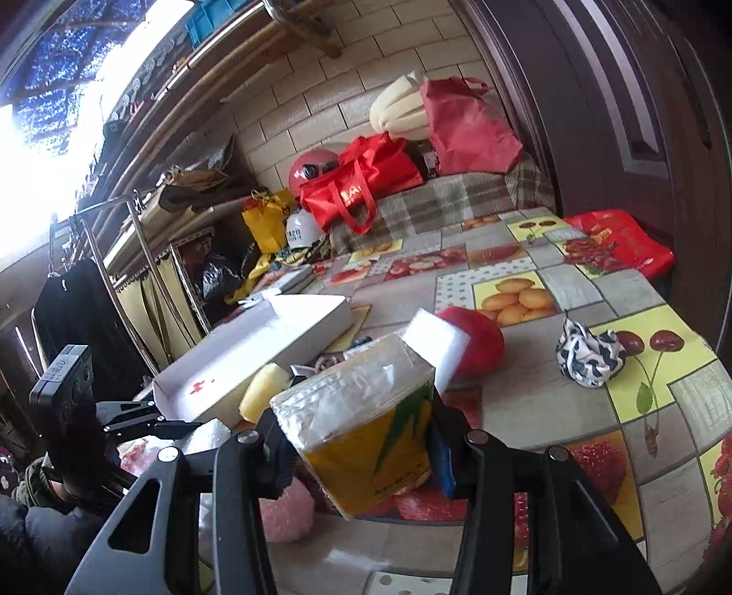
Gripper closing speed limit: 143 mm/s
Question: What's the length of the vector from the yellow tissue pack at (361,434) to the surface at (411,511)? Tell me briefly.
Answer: That's roughly 4.7 inches.

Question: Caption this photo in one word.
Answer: Gripping

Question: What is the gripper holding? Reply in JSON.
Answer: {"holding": "yellow and white plastic-wrapped pack"}

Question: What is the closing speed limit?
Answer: The gripper's closing speed limit is 143 mm/s.

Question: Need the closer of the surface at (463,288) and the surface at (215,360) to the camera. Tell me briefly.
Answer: The closer one is the surface at (463,288).

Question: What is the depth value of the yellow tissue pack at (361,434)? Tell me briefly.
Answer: It's 2.9 inches away.

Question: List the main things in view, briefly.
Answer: Gripper, plastic-wrapped pack, open box, bags, fruit-print tablecloth, dark door

